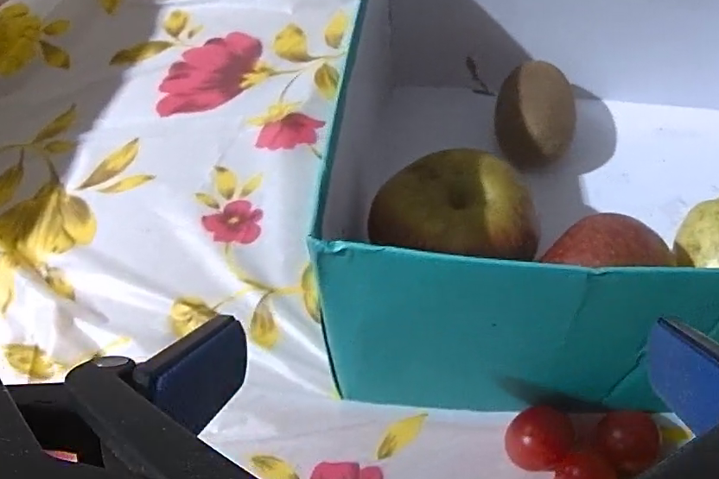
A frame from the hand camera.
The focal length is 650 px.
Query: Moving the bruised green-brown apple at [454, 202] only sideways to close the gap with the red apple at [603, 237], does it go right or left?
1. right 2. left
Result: 1.
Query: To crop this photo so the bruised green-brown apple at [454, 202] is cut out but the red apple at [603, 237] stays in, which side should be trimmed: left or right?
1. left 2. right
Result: 1.
